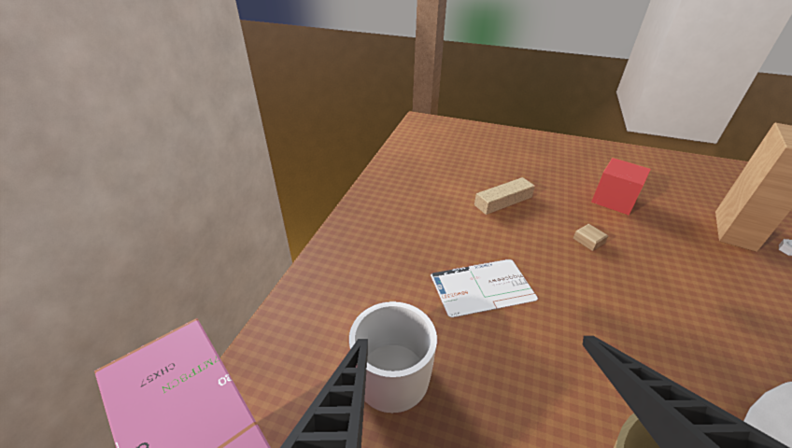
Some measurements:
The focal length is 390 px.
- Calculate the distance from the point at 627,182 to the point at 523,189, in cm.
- about 11.1 centimetres
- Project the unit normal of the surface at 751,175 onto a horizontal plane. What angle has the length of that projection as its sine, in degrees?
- about 90 degrees
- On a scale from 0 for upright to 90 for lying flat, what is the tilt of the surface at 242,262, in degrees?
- about 0 degrees
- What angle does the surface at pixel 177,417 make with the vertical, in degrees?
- about 90 degrees
